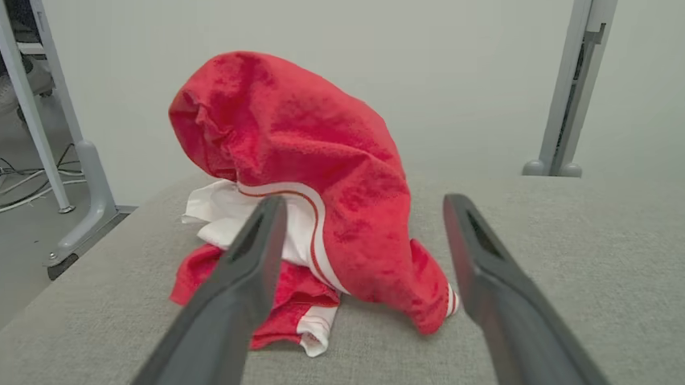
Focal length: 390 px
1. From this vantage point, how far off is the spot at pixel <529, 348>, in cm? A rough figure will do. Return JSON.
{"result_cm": 6}
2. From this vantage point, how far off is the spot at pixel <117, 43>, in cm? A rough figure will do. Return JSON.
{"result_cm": 78}
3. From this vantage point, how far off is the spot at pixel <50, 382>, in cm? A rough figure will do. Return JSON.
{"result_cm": 24}
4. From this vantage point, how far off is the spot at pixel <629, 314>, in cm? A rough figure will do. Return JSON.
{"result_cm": 24}
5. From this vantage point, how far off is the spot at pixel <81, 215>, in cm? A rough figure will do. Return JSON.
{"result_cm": 109}
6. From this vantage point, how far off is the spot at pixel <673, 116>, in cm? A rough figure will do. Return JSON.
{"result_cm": 68}
